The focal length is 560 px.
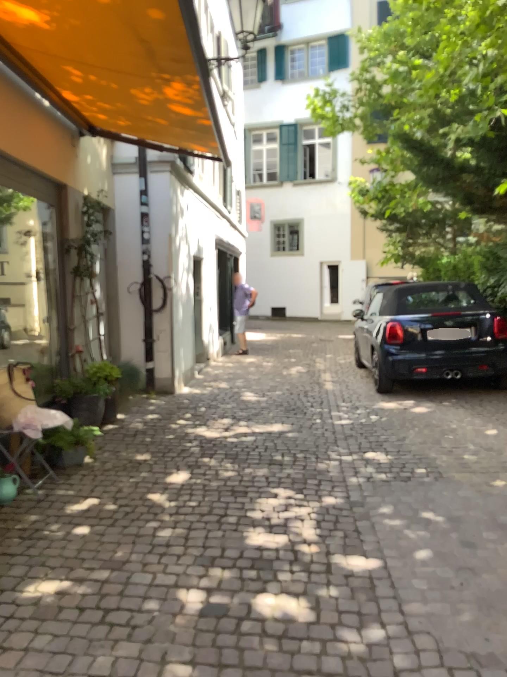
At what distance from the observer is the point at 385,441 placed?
4.91 m

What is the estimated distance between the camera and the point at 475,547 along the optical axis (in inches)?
116

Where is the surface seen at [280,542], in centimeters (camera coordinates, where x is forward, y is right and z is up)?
(303, 14, -112)

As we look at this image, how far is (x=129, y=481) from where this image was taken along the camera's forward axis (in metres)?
3.91

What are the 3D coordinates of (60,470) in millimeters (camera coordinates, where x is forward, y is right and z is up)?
(4070, -1421, -983)

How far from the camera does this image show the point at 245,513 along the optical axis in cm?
340

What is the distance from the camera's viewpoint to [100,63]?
3584mm

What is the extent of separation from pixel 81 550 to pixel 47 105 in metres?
3.75

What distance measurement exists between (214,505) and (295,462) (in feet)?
3.45

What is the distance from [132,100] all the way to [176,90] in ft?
2.24

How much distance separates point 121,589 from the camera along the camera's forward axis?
8.30 feet

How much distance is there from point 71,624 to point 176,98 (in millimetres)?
3300

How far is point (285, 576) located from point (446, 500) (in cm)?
144

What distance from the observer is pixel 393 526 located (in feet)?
10.6

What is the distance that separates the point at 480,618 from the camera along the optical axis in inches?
91.4

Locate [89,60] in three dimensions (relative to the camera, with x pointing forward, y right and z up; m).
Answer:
(3.57, -1.06, 1.77)

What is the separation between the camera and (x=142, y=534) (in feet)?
10.2

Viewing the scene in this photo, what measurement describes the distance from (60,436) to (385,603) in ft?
9.06
